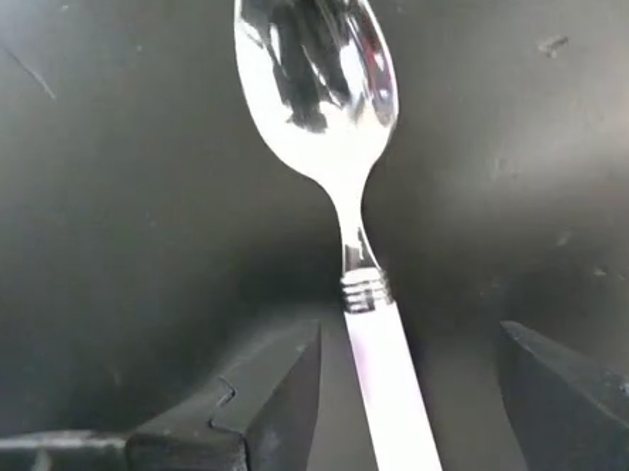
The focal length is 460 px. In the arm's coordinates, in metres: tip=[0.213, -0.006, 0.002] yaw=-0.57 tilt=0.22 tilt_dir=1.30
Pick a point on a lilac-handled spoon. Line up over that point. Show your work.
Lilac-handled spoon: pixel (341, 213)
Going straight down, the gripper lands at: (409, 335)
Gap right in the picture: about -0.017 m
Gap up in the picture: about 0.030 m
Picture right, in the arm's axes = (cos(yaw), sin(yaw)) = (cos(-0.57), sin(-0.57)) = (0.842, -0.540)
Picture up, in the arm's axes = (-sin(yaw), cos(yaw)) = (0.540, 0.842)
Move = gap right * picture right + gap up * picture up = -0.017 * (0.842, -0.540) + 0.030 * (0.540, 0.842) = (0.002, 0.034) m
Target = tip + move = (0.213, -0.006) + (0.002, 0.034) = (0.215, 0.028) m
Distance to move = sqrt(0.002^2 + 0.034^2) = 0.034 m
Lined up before moving (within 0.02 m)? 0.034 >= 0.02, so no
